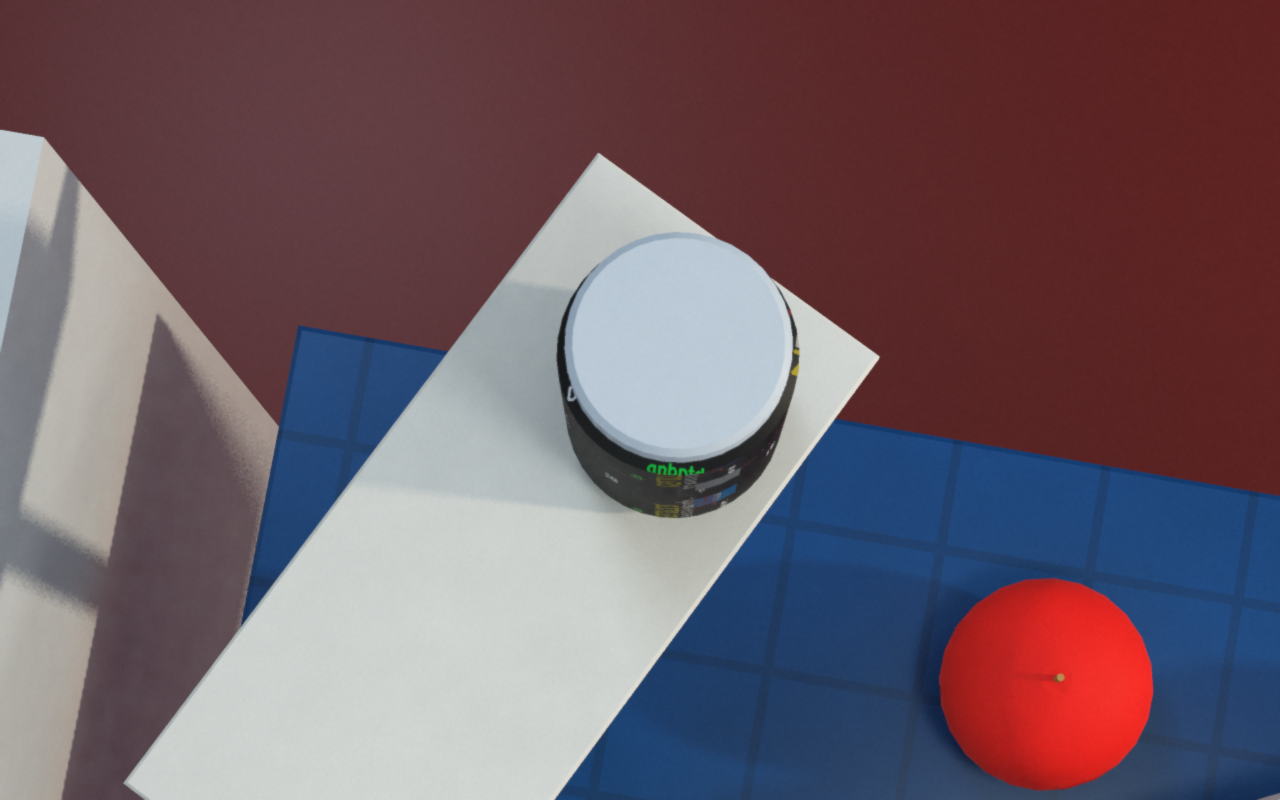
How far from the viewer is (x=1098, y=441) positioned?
1.960 metres

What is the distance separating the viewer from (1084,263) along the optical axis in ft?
6.474

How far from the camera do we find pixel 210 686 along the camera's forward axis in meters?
1.028

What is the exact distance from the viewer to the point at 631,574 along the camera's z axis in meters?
1.032

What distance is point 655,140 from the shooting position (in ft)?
6.506

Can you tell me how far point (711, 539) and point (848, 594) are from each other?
0.254 meters

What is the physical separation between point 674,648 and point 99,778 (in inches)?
9.96

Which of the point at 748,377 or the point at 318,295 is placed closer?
the point at 748,377

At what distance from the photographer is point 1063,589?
1.228 metres

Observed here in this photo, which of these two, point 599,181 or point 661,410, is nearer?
point 661,410

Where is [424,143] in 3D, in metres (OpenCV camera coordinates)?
(-0.123, -0.146, 1.983)

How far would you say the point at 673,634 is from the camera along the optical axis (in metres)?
1.031

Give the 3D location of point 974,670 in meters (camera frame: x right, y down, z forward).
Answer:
(0.117, 0.094, 1.217)

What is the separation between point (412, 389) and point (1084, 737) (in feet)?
0.916

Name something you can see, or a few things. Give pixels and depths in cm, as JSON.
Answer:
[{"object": "jar", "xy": [676, 373], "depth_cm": 90.2}]

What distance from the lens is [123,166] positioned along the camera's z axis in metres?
1.981

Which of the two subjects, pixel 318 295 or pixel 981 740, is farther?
pixel 318 295

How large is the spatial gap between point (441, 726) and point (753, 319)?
0.626ft
